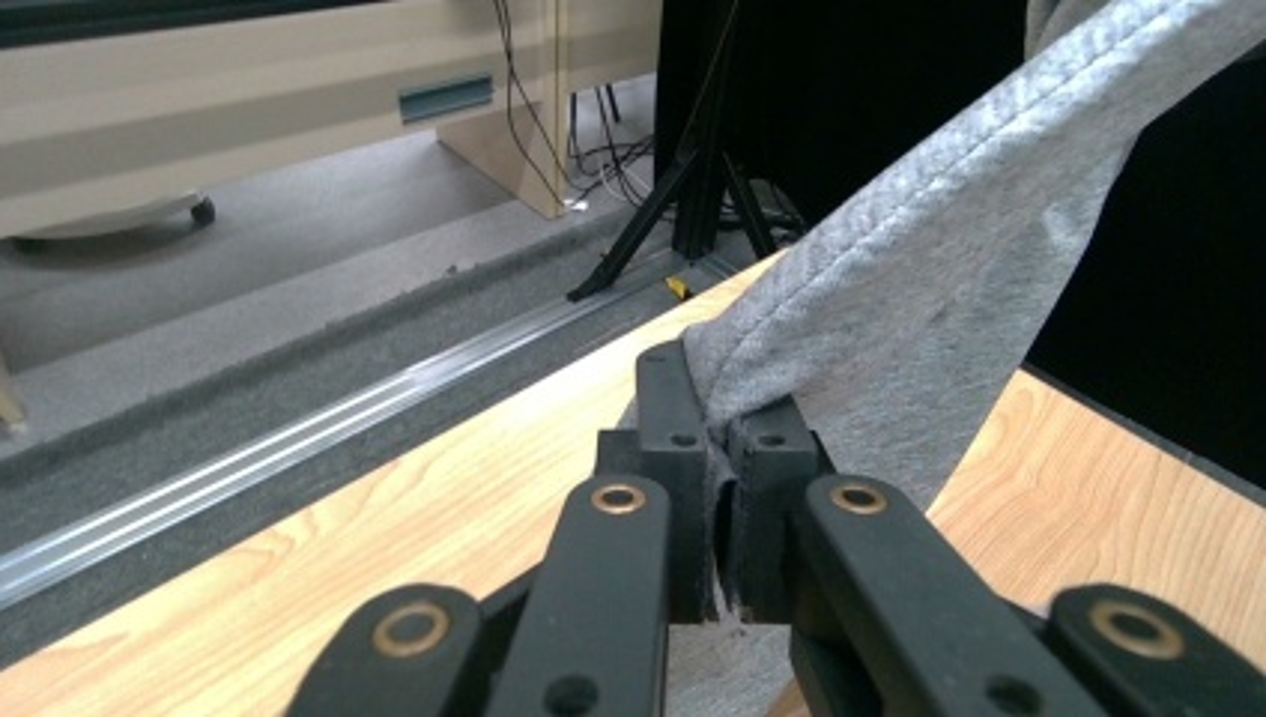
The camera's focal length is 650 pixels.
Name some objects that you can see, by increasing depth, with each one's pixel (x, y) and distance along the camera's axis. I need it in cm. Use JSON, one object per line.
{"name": "beige desk", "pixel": [1052, 494], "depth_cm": 43.6}
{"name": "beige desk", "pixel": [108, 123], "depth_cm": 96.2}
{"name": "black tripod", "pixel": [700, 174], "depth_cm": 147.0}

